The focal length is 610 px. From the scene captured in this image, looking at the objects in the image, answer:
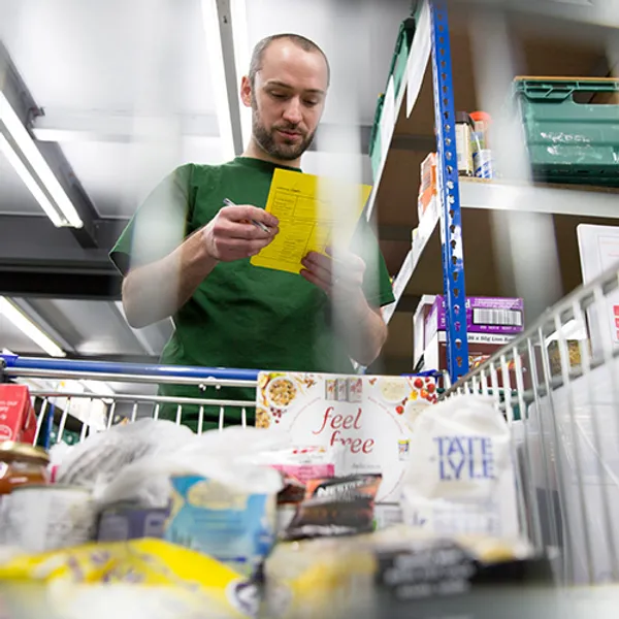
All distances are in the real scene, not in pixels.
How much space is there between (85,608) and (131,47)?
10.3 feet

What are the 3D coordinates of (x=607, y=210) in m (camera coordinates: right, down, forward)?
(0.74, -0.25, 1.52)

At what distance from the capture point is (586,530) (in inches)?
23.6

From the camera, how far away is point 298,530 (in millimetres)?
500

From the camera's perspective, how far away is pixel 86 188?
446cm

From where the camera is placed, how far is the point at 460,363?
1302 mm

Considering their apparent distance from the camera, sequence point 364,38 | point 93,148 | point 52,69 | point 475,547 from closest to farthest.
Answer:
point 475,547, point 364,38, point 52,69, point 93,148

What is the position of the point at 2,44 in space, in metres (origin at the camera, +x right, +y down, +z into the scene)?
(-1.60, -1.38, 3.19)

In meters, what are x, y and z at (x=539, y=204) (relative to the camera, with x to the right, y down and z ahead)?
(0.56, -0.26, 1.49)

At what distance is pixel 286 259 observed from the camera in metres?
1.10

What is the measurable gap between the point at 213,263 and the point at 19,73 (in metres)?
2.91

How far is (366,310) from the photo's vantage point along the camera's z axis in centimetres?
120

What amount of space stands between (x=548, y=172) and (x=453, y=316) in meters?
0.51

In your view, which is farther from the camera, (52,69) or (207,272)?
(52,69)

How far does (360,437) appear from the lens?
3.02 feet

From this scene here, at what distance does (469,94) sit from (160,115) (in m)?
2.19

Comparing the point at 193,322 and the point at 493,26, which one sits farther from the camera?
the point at 493,26

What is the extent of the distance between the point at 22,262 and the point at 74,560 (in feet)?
16.1

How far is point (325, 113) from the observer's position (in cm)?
337

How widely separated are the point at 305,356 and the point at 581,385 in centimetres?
63

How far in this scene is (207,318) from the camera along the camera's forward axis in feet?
4.15

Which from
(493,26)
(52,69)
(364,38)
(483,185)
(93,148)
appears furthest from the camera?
(93,148)

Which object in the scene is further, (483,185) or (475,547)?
(483,185)
